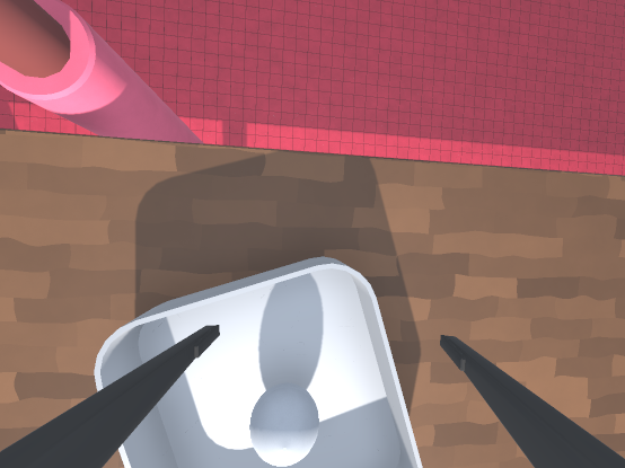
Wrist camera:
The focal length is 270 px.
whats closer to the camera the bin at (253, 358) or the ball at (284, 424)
It looks like the ball is nearer.
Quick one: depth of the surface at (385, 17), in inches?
47.1in.
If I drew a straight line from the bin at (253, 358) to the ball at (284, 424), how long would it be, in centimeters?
About 7.4cm apart.
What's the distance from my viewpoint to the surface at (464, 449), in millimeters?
It's about 306mm away.
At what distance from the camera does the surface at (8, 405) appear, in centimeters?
26.2cm, roughly.
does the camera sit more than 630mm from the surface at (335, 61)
yes
